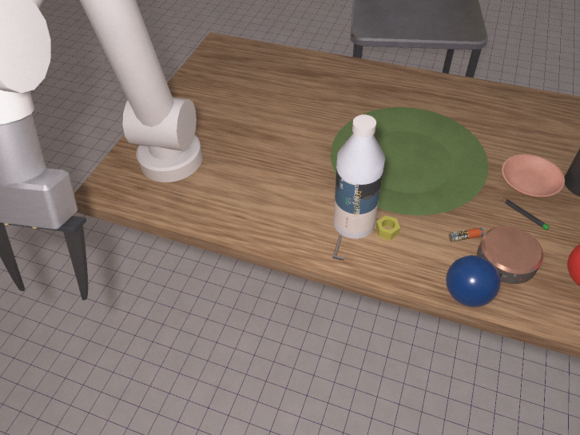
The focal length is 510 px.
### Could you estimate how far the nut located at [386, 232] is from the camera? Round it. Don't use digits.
thirty-one inches

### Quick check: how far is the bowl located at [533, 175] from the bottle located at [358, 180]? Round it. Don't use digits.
fourteen inches

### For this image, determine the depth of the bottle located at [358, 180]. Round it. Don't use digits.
twenty-eight inches

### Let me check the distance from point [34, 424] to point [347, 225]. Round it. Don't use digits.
forty-three inches

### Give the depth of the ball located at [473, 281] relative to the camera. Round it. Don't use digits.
twenty-six inches

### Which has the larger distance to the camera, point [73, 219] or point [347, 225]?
point [347, 225]

